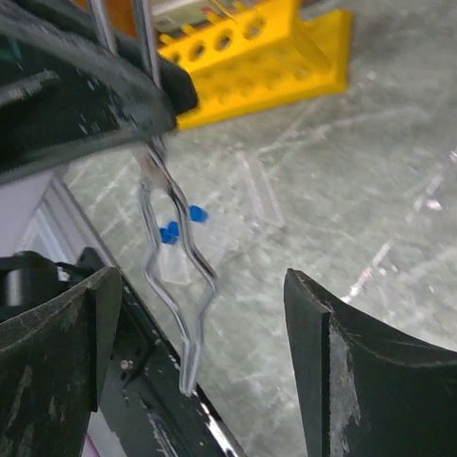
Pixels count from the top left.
The yellow rack at (265, 57) lies to the gripper's right.
The along-axis distance from the fingertips to the yellow rack at (265, 57) works out to 25.1cm.
